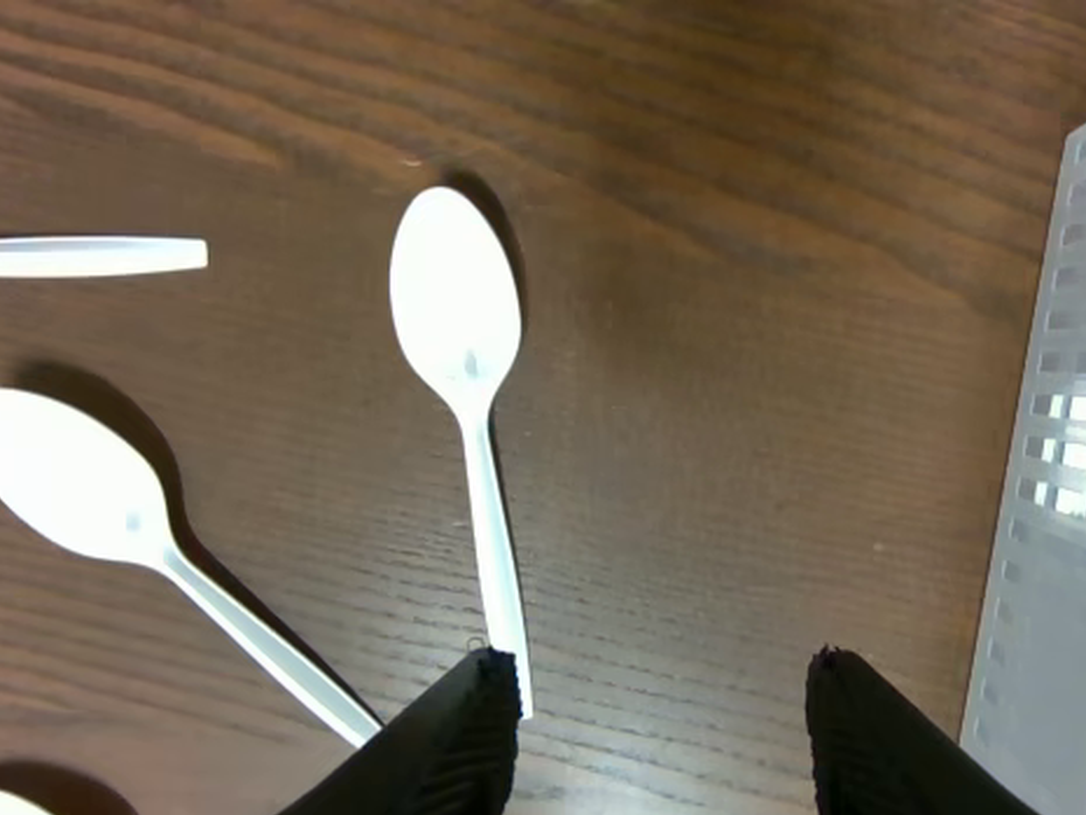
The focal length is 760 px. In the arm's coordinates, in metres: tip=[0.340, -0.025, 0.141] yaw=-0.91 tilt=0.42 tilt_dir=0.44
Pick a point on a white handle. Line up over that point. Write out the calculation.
White handle: at (24, 255)
Spot straight below the gripper: (608, 503)
Error right in the picture ≈ -0.176 m
Error up in the picture ≈ 0.075 m
Picture right, in the arm's axes = (cos(yaw), sin(yaw)) = (cos(-0.91), sin(-0.91)) = (0.614, -0.790)
Picture up, in the arm's axes = (-sin(yaw), cos(yaw)) = (0.790, 0.614)
Move = error right × picture right + error up × picture up = -0.176 × (0.614, -0.790) + 0.075 × (0.790, 0.614) = (-0.049, 0.185) m
Target = tip + move = (0.340, -0.025) + (-0.049, 0.185) = (0.291, 0.160) m
Distance to move = √((-0.049)² + 0.185²) = 0.191 m
Lined up already (within 0.02 m)? 0.191 ≥ 0.02, so no
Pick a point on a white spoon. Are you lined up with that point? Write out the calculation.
White spoon: at (71, 477)
Spot straight below the gripper: (608, 503)
Error right in the picture ≈ -0.160 m
Error up in the picture ≈ 0.009 m
Picture right, in the arm's axes = (cos(yaw), sin(yaw)) = (cos(-0.91), sin(-0.91)) = (0.614, -0.790)
Picture up, in the arm's axes = (-sin(yaw), cos(yaw)) = (0.790, 0.614)
Move = error right × picture right + error up × picture up = -0.160 × (0.614, -0.790) + 0.009 × (0.790, 0.614) = (-0.091, 0.132) m
Target = tip + move = (0.340, -0.025) + (-0.091, 0.132) = (0.249, 0.107) m
Distance to move = √((-0.091)² + 0.132²) = 0.160 m
Lined up (within 0.02 m)? 0.160 ≥ 0.02, so no
